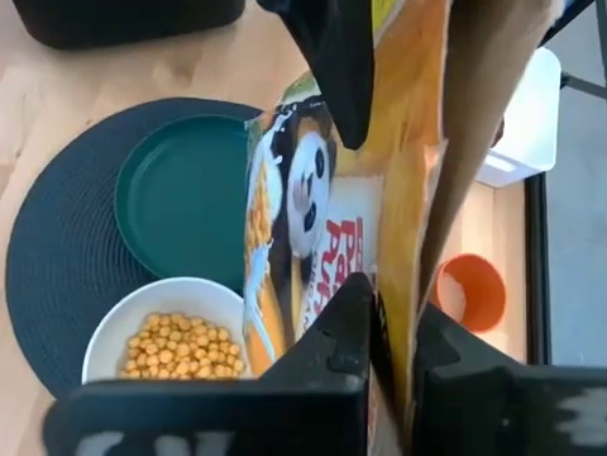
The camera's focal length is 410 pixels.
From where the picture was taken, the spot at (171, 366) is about 15.1in away.
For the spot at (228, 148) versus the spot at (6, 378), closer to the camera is the spot at (6, 378).
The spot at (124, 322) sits 14.7in from the camera.
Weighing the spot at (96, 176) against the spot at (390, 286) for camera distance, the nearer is the spot at (390, 286).
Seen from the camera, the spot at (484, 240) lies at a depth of 21.4in.
